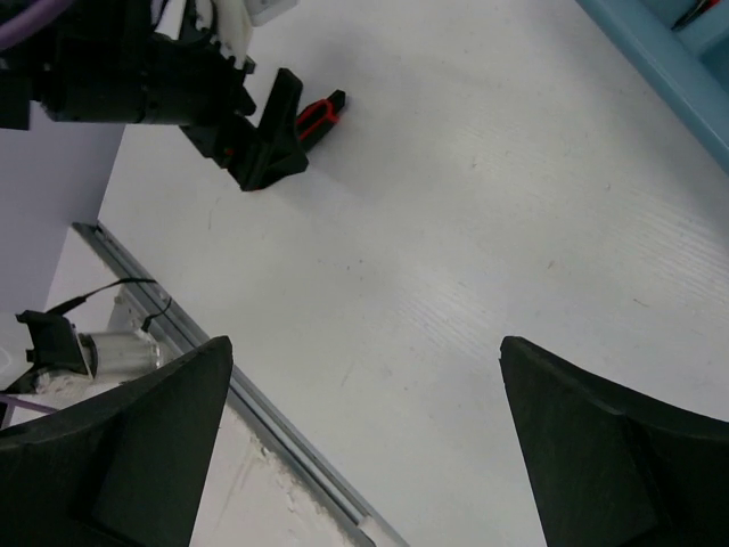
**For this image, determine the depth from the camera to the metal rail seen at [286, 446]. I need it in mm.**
Maybe 464 mm.

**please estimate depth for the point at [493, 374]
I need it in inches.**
That's 13.7 in.

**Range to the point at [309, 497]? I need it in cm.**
I'd estimate 43.8 cm.

